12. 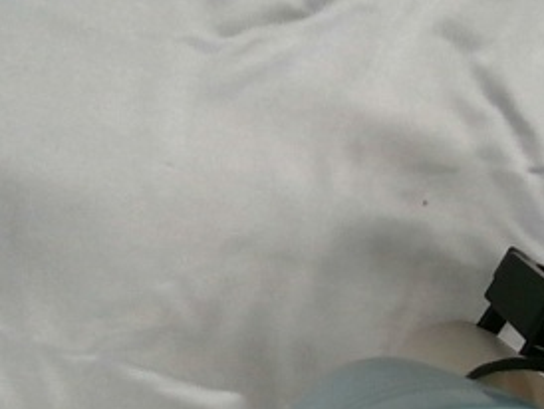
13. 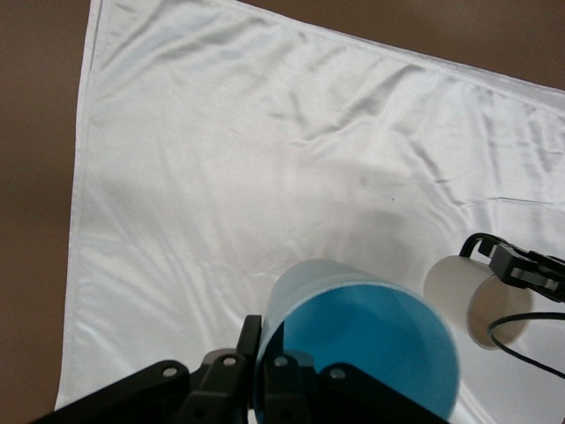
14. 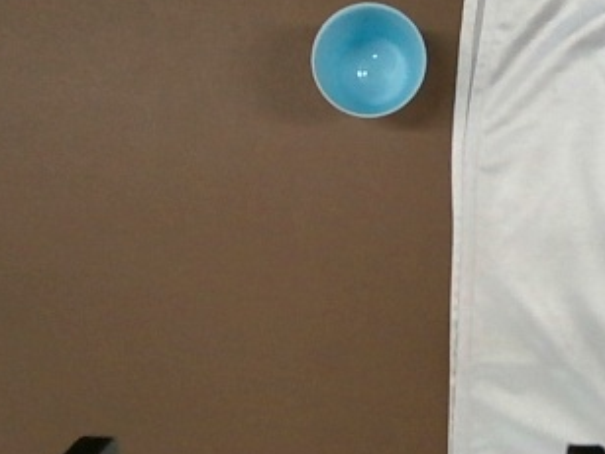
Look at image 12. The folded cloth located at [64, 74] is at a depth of 43.4 centimetres.
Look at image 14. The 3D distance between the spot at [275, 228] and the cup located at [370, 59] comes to 15.1 centimetres.
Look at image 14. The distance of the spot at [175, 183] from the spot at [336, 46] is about 16.9 centimetres.
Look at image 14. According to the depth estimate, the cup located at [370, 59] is 57.5 centimetres from the camera.
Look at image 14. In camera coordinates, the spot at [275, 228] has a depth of 60.7 centimetres.
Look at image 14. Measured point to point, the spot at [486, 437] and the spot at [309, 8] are 36.5 centimetres apart.
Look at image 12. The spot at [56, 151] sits 44.0 centimetres from the camera.
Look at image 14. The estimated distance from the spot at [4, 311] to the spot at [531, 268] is 42.1 centimetres.
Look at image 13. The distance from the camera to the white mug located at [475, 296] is 37.1 centimetres.
